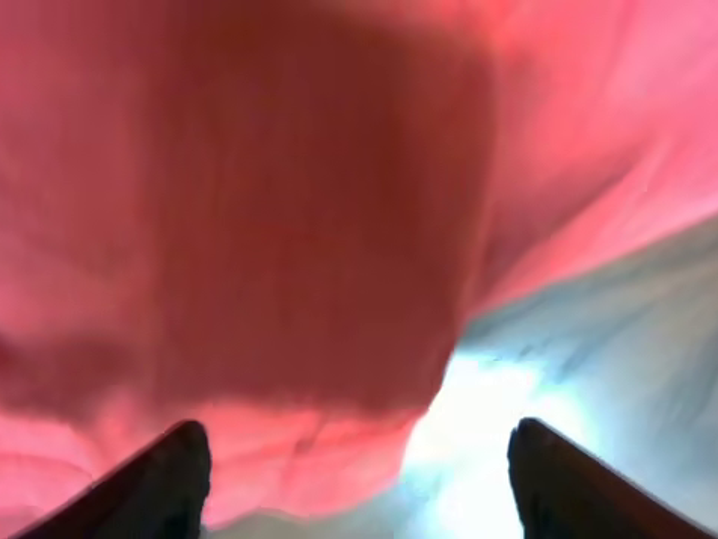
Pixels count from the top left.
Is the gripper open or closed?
The gripper is open.
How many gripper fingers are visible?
Two fingers
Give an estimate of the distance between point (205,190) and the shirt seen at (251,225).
Roughly 1.5 centimetres
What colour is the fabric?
The fabric is a pinkish red.
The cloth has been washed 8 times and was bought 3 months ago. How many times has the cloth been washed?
8 times
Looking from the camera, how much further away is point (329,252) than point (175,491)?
Roughly 5.2 centimetres
